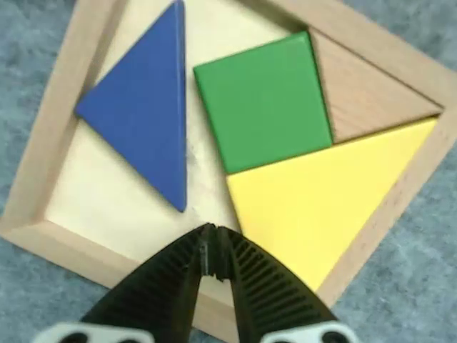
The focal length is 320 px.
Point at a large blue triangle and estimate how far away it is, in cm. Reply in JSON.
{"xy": [142, 118], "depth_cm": 10.3}
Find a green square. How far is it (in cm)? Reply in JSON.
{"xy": [264, 101], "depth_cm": 9.9}
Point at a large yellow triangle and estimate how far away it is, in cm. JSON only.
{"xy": [314, 207], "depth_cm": 10.7}
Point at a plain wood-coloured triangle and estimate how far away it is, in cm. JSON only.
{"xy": [364, 93], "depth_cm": 9.9}
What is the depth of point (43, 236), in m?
0.116
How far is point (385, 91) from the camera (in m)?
0.099
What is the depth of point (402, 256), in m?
0.121
